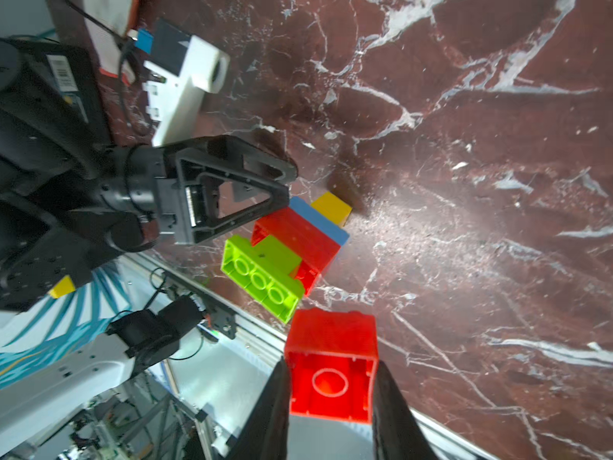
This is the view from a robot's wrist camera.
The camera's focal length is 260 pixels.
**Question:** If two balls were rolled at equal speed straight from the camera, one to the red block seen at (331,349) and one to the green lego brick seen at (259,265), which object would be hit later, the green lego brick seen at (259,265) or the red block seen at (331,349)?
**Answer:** the green lego brick

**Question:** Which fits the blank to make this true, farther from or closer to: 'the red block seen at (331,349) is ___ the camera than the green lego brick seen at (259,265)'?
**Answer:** closer to

